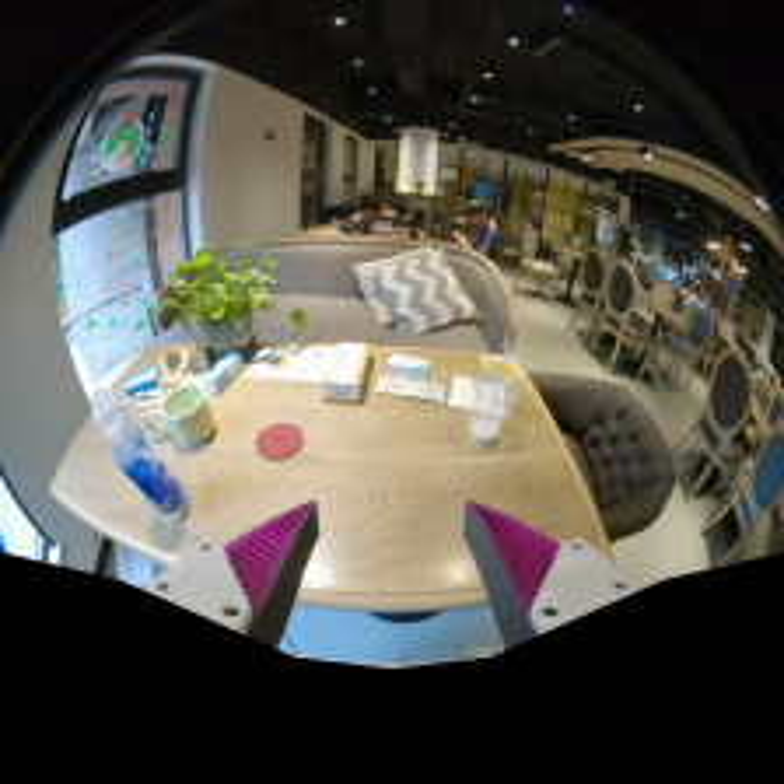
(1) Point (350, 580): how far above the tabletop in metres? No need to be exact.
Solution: 0.00
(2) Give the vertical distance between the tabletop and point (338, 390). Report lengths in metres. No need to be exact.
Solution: 0.03
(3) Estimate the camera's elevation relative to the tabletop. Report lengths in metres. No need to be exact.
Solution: 0.41
